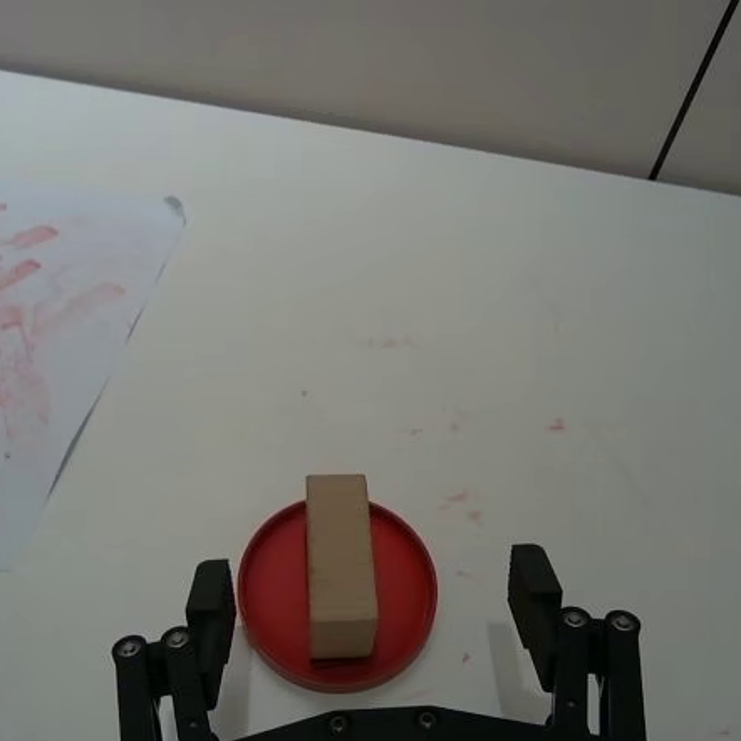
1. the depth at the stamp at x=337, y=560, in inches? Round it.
7 inches
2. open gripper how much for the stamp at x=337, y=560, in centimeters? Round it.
2 centimeters
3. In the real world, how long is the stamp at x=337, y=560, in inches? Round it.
2 inches
